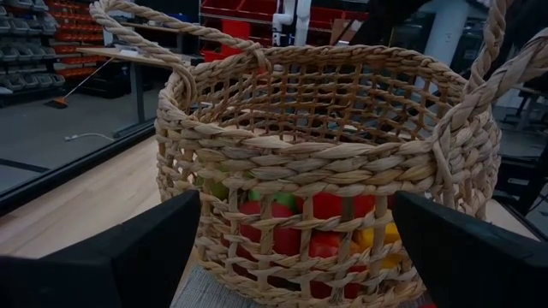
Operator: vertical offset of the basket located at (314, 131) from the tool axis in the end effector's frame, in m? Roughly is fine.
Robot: 0.04 down
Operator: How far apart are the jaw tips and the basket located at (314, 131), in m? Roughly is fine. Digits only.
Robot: 0.29
